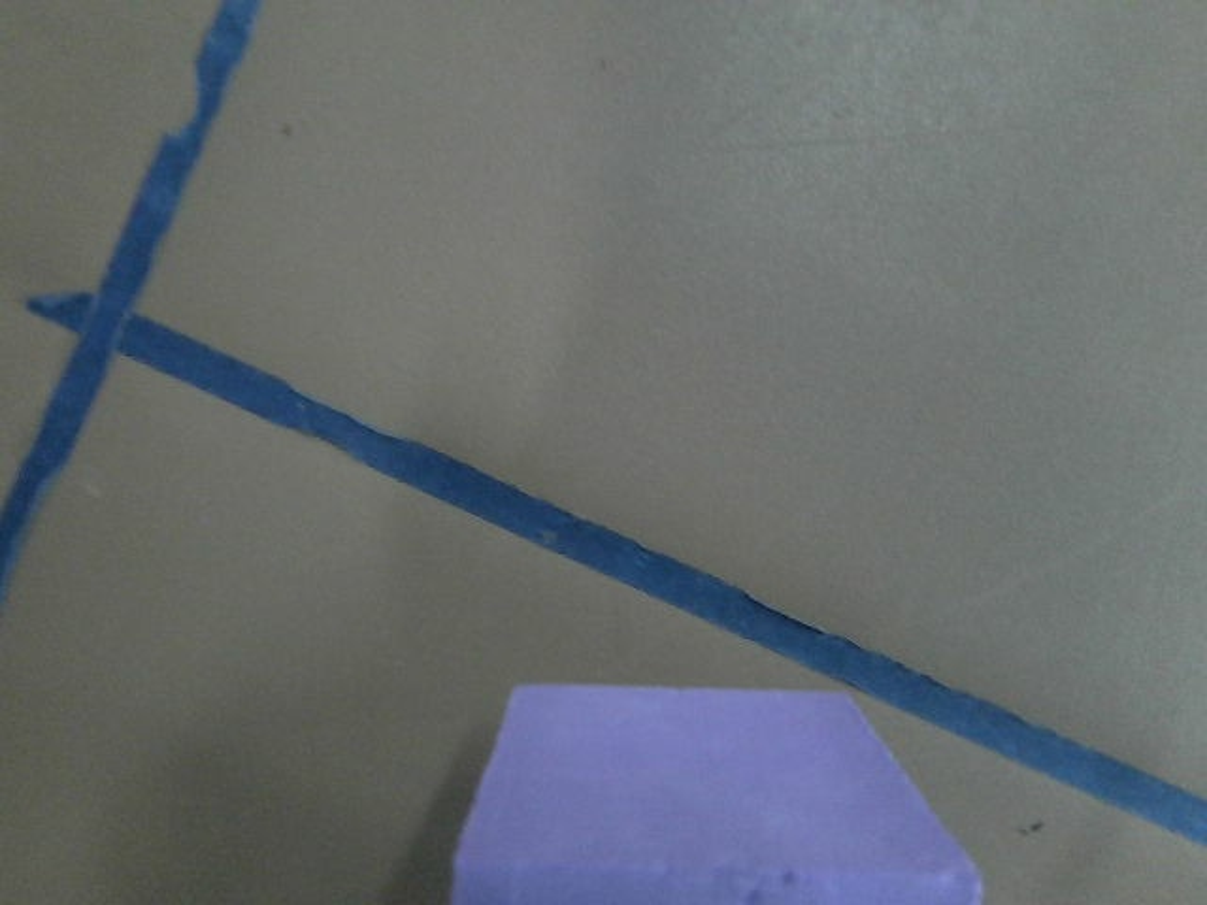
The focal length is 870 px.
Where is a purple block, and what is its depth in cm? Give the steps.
Location: (627, 796)
Edge pixels: (478, 795), (921, 795)
Size in pixels = 921 - 478 = 443 px
Actual size ~ 6.1 cm
Distance from the camera = focal length * actual size / size in pixels = 870 * 6.1 / 443 = 12.0 cm
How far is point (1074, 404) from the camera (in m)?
0.198
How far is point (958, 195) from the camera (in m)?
0.198
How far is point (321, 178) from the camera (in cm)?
19.9
